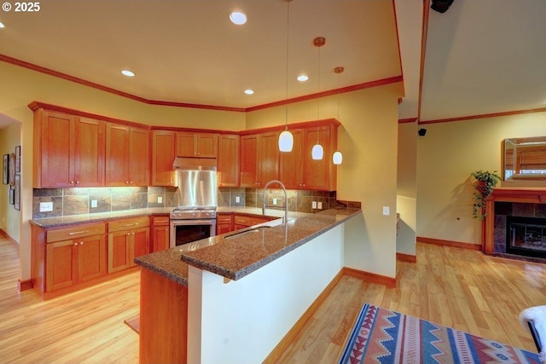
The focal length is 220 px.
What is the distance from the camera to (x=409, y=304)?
2.81 m

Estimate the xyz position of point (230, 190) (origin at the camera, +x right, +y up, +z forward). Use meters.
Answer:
(-0.90, -0.18, 4.76)

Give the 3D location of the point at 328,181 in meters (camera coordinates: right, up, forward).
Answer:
(0.86, 0.01, 3.52)

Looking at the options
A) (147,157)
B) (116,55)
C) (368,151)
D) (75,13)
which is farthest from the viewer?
(147,157)

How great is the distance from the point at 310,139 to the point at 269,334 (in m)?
2.73

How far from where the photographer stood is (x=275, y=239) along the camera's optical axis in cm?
163

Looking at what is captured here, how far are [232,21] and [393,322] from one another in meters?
3.52

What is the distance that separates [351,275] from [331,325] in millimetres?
1349

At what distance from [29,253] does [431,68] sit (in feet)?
19.1

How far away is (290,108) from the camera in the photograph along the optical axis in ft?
13.8

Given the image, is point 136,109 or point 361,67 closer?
point 361,67

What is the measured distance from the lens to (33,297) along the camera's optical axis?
283cm

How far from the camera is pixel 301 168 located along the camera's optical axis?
372 centimetres

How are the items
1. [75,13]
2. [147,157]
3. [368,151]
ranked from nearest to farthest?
[75,13] < [368,151] < [147,157]

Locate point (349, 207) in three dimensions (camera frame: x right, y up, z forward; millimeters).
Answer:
(1219, -409, 3584)

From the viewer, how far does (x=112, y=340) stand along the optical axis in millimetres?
2121

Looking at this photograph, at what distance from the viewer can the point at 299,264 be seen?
2256mm

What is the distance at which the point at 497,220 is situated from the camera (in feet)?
15.6

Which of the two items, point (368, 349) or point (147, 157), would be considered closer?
point (368, 349)

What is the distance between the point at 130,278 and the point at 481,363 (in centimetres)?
424

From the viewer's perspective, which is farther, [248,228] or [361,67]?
[361,67]

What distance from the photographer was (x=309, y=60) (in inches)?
112

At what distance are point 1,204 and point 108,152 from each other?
4300mm
